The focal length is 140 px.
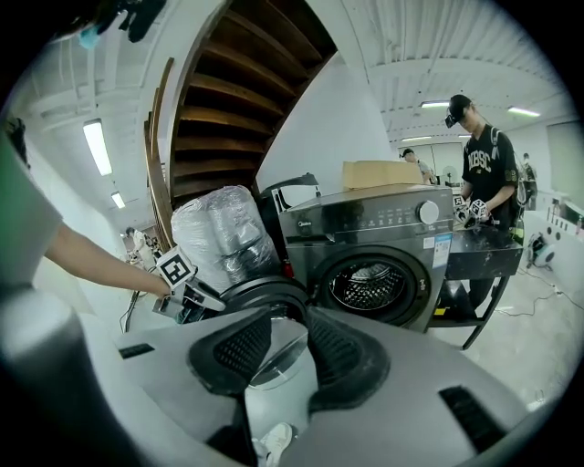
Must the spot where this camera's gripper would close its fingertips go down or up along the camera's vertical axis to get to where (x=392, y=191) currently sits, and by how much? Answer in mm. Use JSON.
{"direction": "up", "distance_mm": 192}

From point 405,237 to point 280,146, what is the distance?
1770mm

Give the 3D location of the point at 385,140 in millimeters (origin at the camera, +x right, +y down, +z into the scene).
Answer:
(1271, -1345, 1422)

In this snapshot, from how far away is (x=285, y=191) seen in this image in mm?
1280

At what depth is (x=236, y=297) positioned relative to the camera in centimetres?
34.4

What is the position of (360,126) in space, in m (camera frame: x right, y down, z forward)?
(0.734, -1.199, 1.135)

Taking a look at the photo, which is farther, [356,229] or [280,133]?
[280,133]

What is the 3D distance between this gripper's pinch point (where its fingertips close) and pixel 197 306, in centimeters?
29.6

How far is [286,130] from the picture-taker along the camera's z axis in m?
1.45

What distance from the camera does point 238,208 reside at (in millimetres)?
873

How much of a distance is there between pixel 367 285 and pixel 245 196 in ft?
3.31

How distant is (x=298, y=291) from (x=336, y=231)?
0.24 meters

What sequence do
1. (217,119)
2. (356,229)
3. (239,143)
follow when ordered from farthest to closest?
(239,143) > (217,119) > (356,229)

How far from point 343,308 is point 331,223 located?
17.62 inches

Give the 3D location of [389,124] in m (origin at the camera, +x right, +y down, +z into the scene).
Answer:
(2.915, -3.435, 2.908)

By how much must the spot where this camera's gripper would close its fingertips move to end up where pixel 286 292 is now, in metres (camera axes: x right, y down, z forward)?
(-0.009, 0.124, 0.335)

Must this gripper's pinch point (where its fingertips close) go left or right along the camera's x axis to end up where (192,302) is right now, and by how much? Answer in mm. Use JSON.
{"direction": "left", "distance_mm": 227}

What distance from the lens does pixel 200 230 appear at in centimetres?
75.6

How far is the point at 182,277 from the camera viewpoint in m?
0.25

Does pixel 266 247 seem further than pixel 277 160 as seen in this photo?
No

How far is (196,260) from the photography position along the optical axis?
0.83 metres

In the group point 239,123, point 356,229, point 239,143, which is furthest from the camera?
point 239,143

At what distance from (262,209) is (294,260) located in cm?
106.6

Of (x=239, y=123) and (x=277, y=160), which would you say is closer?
(x=239, y=123)

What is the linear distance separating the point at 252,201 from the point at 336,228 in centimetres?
76.9

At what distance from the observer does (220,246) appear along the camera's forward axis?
31.30 inches

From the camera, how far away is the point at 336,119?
118.9cm
